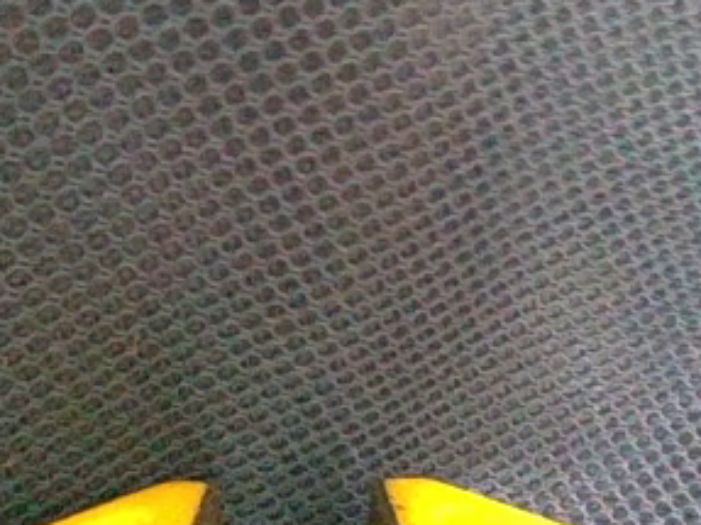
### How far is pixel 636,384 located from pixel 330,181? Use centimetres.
~4.4cm

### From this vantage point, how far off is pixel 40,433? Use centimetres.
Pixel 40,433 sits about 8.6cm away.

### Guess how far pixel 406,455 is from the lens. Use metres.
0.100m from the camera.

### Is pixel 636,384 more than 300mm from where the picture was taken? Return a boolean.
false

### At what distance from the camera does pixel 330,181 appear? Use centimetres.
It's about 8.9cm away.

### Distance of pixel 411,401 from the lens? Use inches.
3.9in or so.

